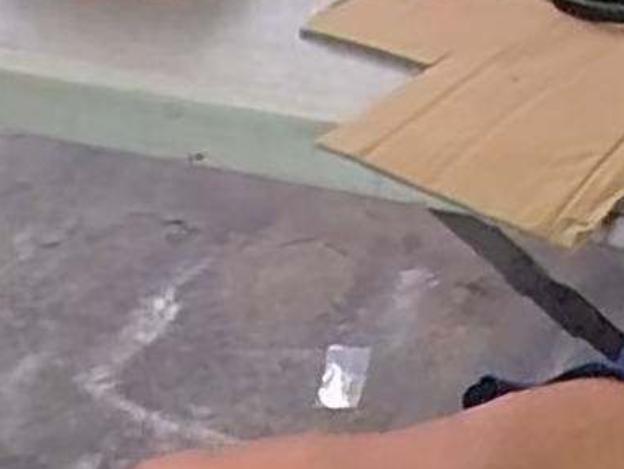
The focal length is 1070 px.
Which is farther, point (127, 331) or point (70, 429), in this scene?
point (127, 331)

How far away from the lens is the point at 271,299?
1.632 metres

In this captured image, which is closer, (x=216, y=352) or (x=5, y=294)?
(x=216, y=352)

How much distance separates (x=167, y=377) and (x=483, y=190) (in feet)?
3.865

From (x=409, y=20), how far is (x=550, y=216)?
17.7cm

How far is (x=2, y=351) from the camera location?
1626 millimetres

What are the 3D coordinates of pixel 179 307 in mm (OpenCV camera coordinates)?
(-195, 107, 1640)

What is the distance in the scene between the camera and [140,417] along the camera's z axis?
1.444 meters

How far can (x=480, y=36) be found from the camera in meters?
0.502

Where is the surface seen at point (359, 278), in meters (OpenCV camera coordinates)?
(0.072, 0.066, 1.633)

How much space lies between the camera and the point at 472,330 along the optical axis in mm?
1504

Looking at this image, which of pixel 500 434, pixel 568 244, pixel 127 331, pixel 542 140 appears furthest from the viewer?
pixel 127 331

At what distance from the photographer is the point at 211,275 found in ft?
5.594

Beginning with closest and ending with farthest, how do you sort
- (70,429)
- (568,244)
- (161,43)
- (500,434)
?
(500,434)
(568,244)
(161,43)
(70,429)

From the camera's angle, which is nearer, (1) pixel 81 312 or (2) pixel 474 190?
(2) pixel 474 190

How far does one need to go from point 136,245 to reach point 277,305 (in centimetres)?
29.2

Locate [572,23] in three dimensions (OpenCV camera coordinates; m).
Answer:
(0.126, -0.102, 0.504)

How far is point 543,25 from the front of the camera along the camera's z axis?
50.6 cm

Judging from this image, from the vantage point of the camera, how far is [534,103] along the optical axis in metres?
0.448

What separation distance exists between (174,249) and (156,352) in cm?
23.8

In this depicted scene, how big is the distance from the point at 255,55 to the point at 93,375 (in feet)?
3.598

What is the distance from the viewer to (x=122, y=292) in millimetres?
1707

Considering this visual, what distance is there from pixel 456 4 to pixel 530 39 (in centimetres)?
5.4
